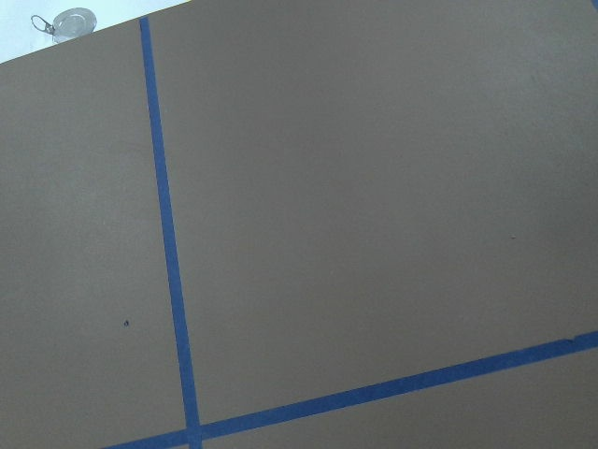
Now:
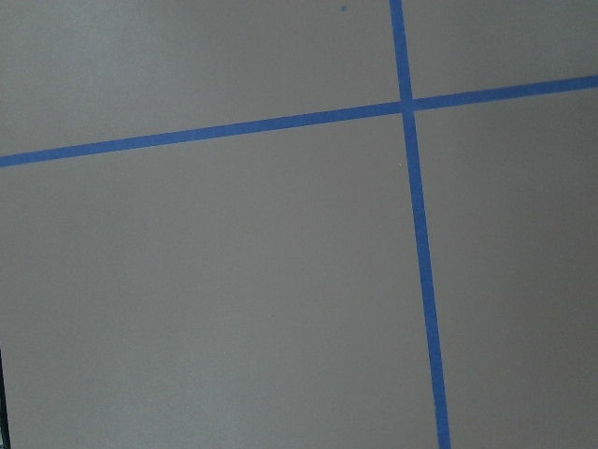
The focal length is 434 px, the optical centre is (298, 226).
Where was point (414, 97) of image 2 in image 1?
[201, 423]
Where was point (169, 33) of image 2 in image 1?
out of view
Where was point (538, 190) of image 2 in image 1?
out of view
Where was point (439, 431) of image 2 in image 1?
out of view
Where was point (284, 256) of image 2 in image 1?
out of view
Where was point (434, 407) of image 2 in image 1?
out of view
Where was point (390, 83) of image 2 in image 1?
[174, 407]
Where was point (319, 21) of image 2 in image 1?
[102, 339]
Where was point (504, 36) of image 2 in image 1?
[293, 340]
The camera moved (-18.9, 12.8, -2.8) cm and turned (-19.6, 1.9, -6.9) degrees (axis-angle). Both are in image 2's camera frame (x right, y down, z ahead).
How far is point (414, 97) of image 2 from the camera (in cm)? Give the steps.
Match in image 1: (201, 423)
Lens distortion: small
With the camera's turn undone = (201, 423) rotated by (19.6, -1.9, 6.9) degrees = (182, 251)
Disparity in x = 182 - 414 = -232 px
Pixels from centre = 182 - 298 = -116 px
Depth = (focal length * move right - pixels from centre * move ahead) / disparity = (434 * (-18.9) - (-116) * (-2.8)) / (-232) = (-8202.6 - 324.8) / (-232) = -8527.4 / (-232) = 36.8 cm
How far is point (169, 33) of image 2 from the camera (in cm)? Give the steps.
Match in image 1: out of view, so can't triangulate
Estimated depth: about 39.1 cm
